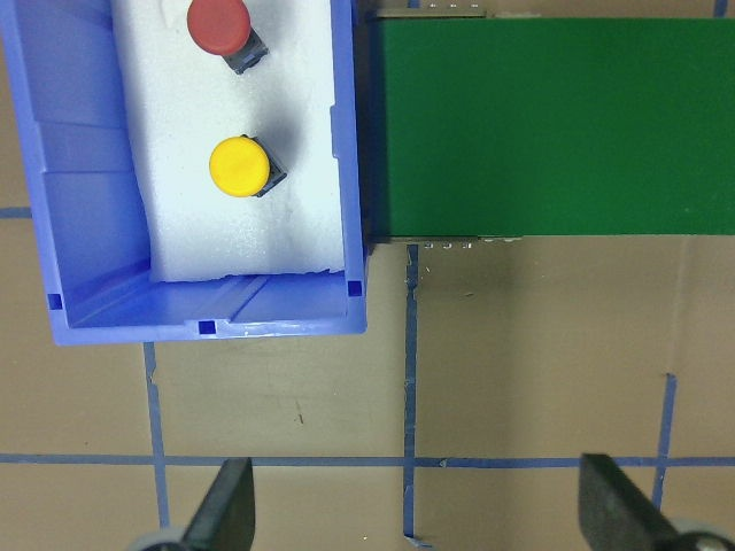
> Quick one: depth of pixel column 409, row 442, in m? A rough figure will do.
~0.50 metres
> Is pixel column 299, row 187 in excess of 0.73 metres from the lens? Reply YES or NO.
NO
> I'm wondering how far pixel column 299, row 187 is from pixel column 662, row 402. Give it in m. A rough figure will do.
~0.38 metres
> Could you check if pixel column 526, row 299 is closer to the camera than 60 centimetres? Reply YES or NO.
YES
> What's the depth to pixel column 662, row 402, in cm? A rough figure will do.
~49 centimetres
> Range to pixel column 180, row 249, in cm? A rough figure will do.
~43 centimetres
